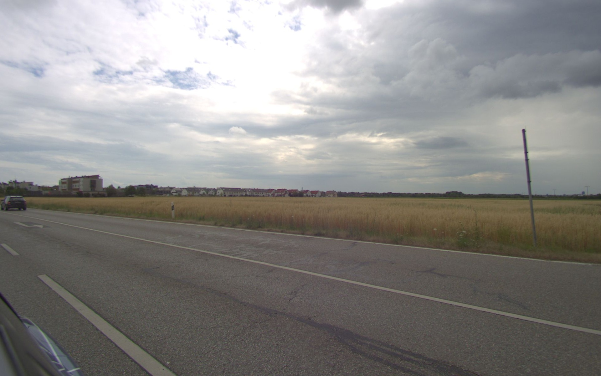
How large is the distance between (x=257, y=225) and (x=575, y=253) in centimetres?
1003

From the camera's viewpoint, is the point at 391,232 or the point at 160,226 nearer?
the point at 391,232

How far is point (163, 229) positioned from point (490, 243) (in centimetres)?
1179

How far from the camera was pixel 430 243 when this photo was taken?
8257mm

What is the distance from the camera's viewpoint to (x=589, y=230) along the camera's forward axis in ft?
26.9

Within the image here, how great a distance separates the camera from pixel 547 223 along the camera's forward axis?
30.2 ft

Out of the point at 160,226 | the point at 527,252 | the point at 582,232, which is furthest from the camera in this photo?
the point at 160,226

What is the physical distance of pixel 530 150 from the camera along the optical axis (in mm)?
7823

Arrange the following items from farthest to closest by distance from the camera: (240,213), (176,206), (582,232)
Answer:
(176,206) > (240,213) > (582,232)

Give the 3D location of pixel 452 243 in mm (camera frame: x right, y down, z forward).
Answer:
(4036, 1415, 8054)

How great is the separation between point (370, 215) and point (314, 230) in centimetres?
241

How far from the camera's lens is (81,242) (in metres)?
9.90

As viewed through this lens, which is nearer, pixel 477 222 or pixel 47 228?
pixel 477 222

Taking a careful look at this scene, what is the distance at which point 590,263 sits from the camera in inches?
236

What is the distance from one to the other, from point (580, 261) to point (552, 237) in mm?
2475

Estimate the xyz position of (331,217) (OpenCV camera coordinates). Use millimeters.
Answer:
(1422, 1187, 12560)

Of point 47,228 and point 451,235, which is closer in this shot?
point 451,235

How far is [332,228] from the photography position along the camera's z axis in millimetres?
11990

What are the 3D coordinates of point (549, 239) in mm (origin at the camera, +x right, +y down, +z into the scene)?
(6584, 1327, 8109)

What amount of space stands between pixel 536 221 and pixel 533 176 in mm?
2259

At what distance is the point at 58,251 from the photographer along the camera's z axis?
8274mm

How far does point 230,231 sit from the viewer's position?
12.1 meters

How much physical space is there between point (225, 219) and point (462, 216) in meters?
10.3
